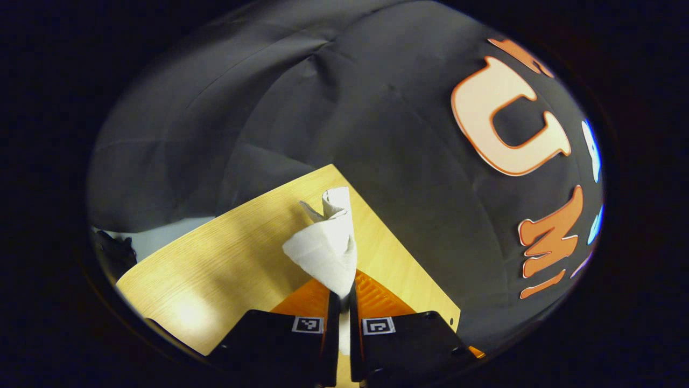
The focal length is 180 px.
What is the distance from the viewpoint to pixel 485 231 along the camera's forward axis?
36.1 centimetres

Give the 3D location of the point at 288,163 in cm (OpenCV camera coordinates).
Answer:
(-15.9, -11.0, 47.2)

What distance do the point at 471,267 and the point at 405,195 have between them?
380mm

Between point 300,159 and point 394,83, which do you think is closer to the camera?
point 394,83

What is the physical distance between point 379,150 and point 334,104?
163mm

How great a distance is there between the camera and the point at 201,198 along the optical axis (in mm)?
441

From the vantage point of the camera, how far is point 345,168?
467 mm

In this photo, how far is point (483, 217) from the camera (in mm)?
353

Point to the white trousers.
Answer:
(328, 242)

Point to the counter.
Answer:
(215, 258)

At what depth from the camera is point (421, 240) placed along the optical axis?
48.3 cm

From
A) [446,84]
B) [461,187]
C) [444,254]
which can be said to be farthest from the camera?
[444,254]

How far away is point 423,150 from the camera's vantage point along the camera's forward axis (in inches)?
13.90

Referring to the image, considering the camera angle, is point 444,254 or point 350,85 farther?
point 444,254

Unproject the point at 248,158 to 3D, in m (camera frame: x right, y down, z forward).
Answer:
(-0.256, -0.120, 0.404)

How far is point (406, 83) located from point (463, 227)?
445 millimetres

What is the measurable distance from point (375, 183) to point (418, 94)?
282 millimetres

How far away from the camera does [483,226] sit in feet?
1.186

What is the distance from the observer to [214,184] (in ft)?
1.376
